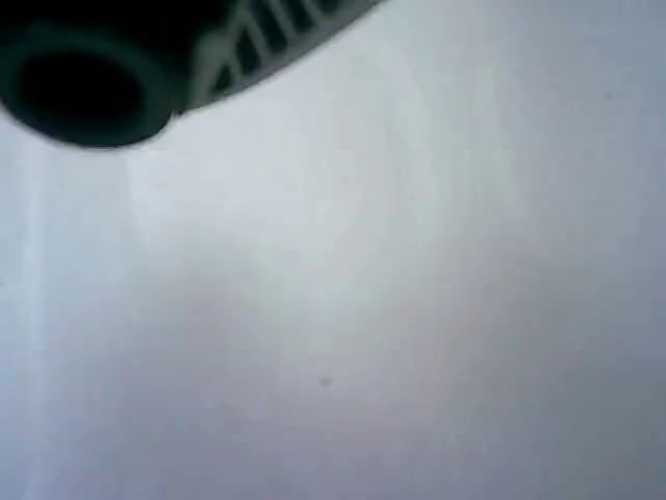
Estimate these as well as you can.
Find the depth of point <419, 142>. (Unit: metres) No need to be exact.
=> Depth: 0.18m.
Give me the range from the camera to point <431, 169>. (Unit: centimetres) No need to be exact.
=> Around 18cm.
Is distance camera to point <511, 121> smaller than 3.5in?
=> No.
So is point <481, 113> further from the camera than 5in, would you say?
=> Yes.
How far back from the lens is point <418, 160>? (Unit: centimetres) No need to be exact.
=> Somewhere near 18cm.
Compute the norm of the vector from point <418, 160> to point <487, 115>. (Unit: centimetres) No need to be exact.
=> Looks like 3cm.
